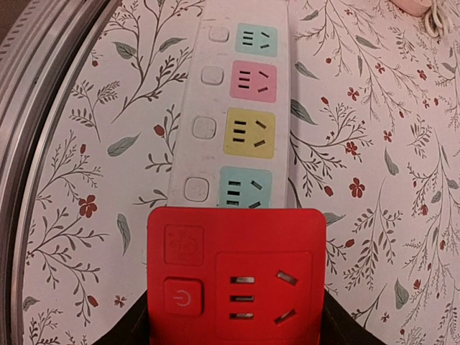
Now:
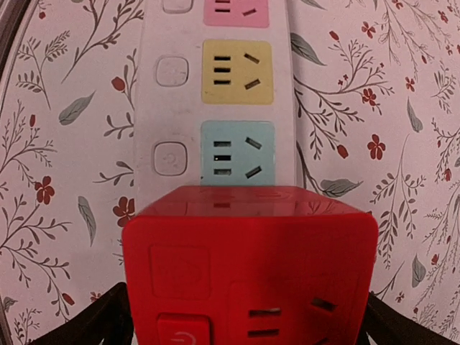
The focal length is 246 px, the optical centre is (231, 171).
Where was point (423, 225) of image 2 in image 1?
[402, 253]
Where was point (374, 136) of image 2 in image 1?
[355, 179]
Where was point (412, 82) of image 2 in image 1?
[389, 134]
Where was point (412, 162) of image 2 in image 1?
[389, 199]
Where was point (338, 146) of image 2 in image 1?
[325, 187]
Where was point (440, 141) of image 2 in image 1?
[416, 181]
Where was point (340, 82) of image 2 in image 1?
[327, 137]
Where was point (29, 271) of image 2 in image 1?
[59, 273]
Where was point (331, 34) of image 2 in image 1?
[322, 100]
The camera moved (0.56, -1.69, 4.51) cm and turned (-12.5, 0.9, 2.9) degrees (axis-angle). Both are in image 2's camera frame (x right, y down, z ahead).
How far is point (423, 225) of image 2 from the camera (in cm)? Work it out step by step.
Same point in image 1: (402, 253)
Lens distortion: too large to triangulate
Estimated depth ≈ 15.6 cm
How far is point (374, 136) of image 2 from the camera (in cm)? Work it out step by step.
Same point in image 1: (355, 179)
Lens distortion: too large to triangulate
Estimated depth ≈ 14.9 cm
